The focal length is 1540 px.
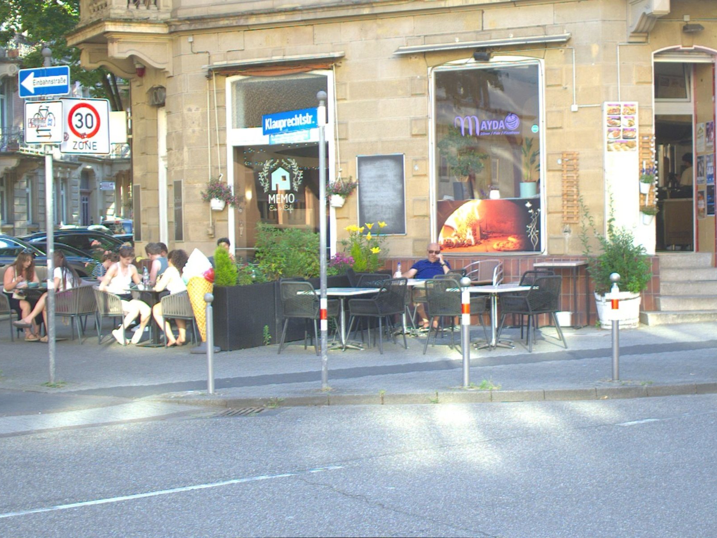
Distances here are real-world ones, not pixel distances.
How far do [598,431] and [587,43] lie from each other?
10375 mm

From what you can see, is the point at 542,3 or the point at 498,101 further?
the point at 498,101

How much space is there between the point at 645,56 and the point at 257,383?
27.4ft

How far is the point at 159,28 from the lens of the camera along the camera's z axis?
24364mm

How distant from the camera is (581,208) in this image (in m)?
21.5

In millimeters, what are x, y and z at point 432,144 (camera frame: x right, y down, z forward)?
(1082, -1827, 22587)

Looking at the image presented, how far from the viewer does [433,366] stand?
1698cm

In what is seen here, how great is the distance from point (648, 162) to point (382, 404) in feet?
27.2

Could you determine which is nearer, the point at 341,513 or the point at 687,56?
the point at 341,513

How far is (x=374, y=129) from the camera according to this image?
2304cm

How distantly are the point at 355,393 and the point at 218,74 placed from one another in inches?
422

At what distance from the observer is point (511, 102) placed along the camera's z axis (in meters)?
26.3

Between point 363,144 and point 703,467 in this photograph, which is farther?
point 363,144

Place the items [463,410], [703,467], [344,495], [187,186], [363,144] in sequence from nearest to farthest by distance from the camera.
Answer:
[344,495]
[703,467]
[463,410]
[363,144]
[187,186]

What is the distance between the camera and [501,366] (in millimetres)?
16810

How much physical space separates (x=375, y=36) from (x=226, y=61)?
264 centimetres

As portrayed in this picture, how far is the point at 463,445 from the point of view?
11421 mm

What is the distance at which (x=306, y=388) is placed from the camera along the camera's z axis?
15.4 m

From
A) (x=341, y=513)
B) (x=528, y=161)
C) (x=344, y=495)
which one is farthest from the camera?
(x=528, y=161)

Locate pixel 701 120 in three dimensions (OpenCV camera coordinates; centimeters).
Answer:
(599, -257, 2684)

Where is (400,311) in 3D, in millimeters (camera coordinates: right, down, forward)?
(505, 510, 18485)

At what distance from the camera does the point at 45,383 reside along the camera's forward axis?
1645cm

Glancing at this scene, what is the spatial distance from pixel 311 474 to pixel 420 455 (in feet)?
3.35
